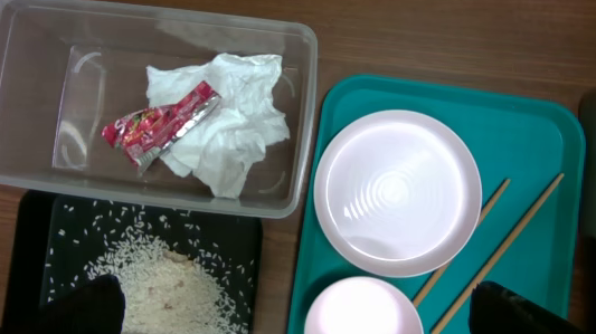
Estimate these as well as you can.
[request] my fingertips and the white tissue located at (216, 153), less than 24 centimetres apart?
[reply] nope
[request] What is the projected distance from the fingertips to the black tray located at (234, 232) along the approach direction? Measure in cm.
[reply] 27.7 centimetres
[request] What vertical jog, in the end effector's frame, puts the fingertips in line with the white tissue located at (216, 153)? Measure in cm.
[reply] down by 9.5 centimetres
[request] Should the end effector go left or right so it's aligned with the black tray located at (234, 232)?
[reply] left
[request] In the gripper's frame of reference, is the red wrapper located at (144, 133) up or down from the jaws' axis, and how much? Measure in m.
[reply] down by 0.072 metres
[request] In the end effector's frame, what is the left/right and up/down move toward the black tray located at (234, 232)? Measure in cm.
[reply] left by 7.5 centimetres / down by 18.3 centimetres
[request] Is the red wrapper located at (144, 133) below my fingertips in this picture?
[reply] nope
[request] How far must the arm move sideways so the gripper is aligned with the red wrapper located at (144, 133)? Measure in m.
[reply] left by 0.172 metres
